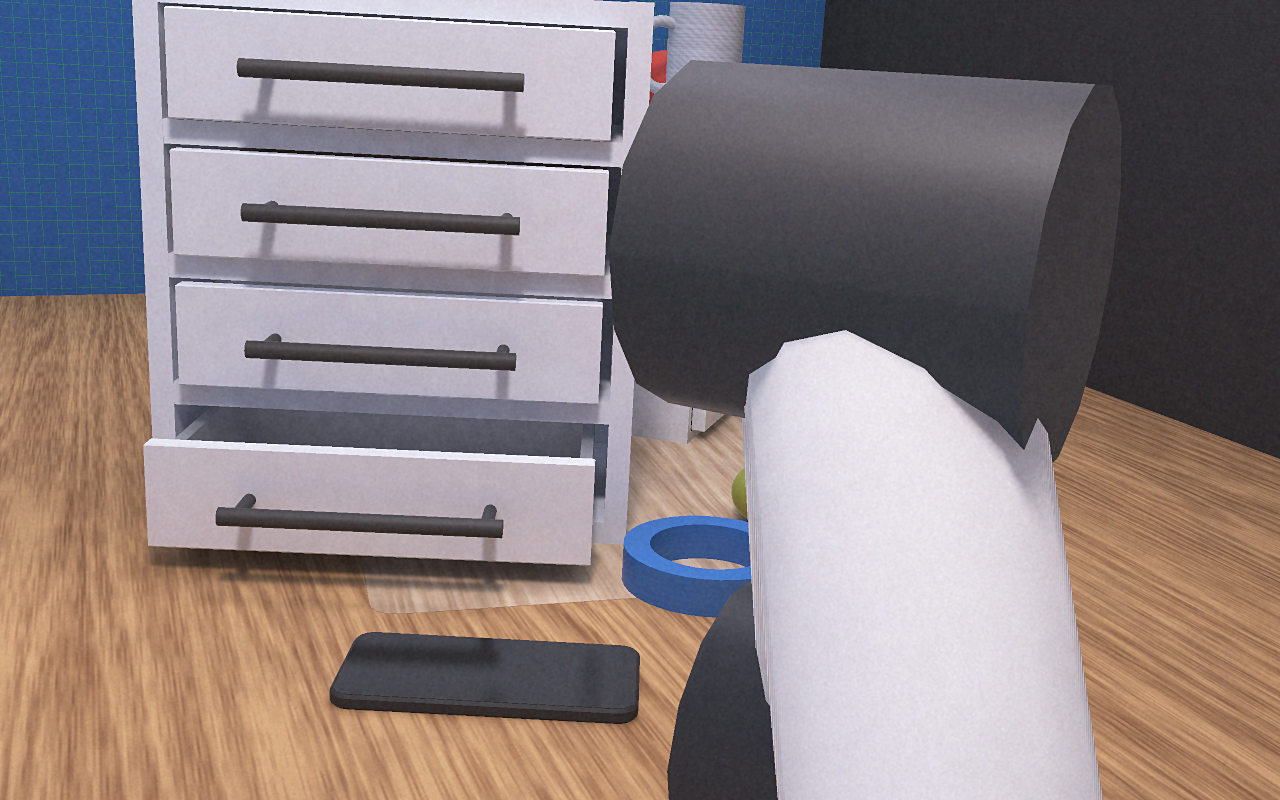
**How distant is the phone near (489,678) from pixel (99,646)? Reply in plain English.**
The distance is about 21.5 cm.

**How distant is pixel (194,167) from pixel (1077,6)? Reply in plain English.**
The distance is about 97.5 cm.

**How distant is pixel (366,512) from pixel (617,580)? Reply in plain English.**
The distance is about 16.2 cm.

**How distant is pixel (580,174) from pixel (598,290)? Reply in plain English.**
The distance is about 7.7 cm.

**Guess how far pixel (366,512) is from the lens. Reply in plain English.**
Roughly 79.4 cm.

